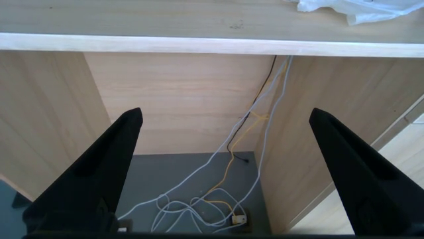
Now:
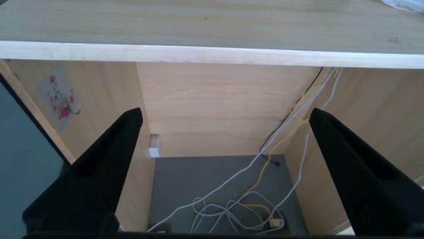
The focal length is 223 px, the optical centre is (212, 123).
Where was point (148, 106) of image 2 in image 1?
[107, 103]
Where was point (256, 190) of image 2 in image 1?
[221, 187]
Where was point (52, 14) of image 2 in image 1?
out of view
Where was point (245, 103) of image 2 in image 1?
[203, 99]
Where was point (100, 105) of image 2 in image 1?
[15, 98]
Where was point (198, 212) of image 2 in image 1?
[161, 208]
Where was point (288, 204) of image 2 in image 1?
[253, 201]
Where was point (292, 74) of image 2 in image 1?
[245, 70]
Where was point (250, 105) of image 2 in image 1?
[208, 102]
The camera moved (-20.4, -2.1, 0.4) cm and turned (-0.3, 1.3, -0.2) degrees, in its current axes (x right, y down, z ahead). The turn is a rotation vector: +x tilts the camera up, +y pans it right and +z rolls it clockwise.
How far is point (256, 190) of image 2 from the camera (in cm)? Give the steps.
Match in image 1: (221, 187)
Lens distortion: small
Without the rotation = (221, 187) rotated by (0.3, -1.3, 0.2) degrees = (216, 186)
Parallax in x = 216 − 256 = -40 px
Pixels from centre = 216 − 212 = 4 px
Depth = (focal length × move right − pixels from centre × move ahead) ÷ parallax = (223 × (-20.4) − 4 × 0.4) ÷ (-40) = (-4549.2 − 1.6) ÷ (-40) = -4550.8 ÷ (-40) = 113.8 cm
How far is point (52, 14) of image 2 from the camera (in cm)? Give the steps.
Match in image 1: out of view, so can't triangulate
Estimated depth ≈ 22.6 cm
